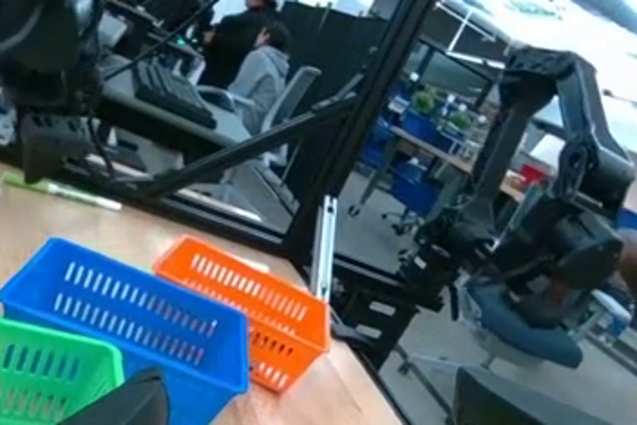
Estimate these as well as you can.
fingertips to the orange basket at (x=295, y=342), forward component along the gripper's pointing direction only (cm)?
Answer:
approx. 32.3 cm
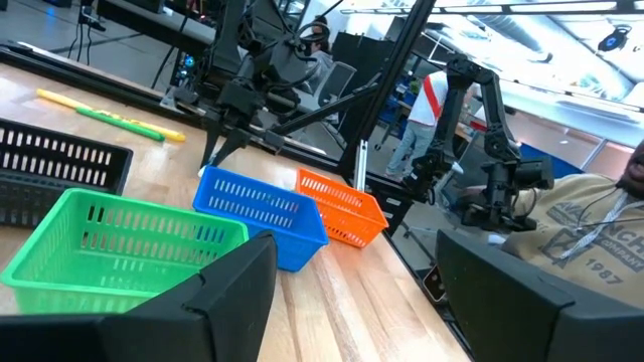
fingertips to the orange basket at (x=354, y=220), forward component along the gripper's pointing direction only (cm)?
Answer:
approx. 34.4 cm
